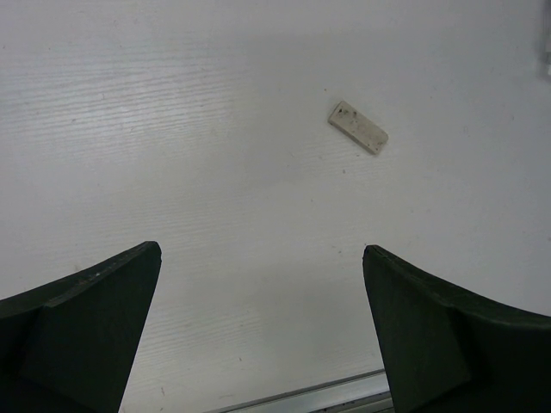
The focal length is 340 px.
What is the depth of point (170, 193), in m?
0.283
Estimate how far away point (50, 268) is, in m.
0.272
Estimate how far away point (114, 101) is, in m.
0.272
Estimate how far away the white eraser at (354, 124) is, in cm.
30.6
